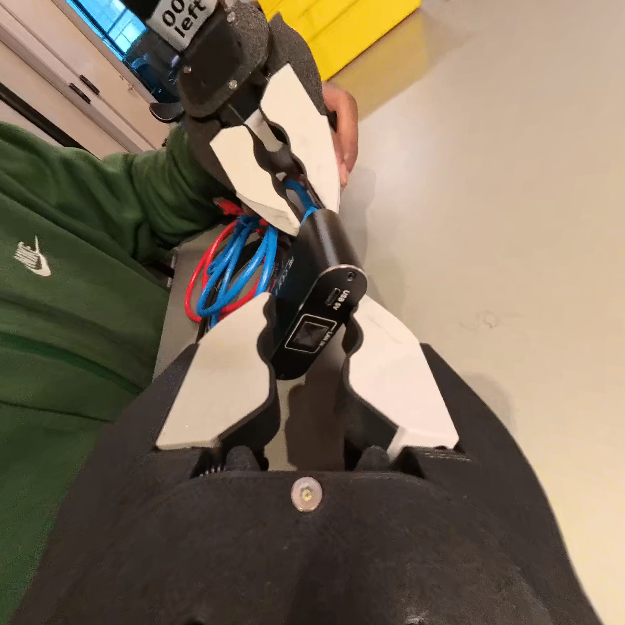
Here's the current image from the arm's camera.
range to pixel x=35, y=410: 18.9 centimetres
pixel x=87, y=248 camera range: 28.9 centimetres
pixel x=590, y=122 distance from viewpoint: 16.7 centimetres
pixel x=375, y=182 observed depth: 24.6 centimetres
pixel x=493, y=286 or pixel x=47, y=441 farther away: pixel x=47, y=441
depth of pixel x=558, y=166: 16.6 centimetres
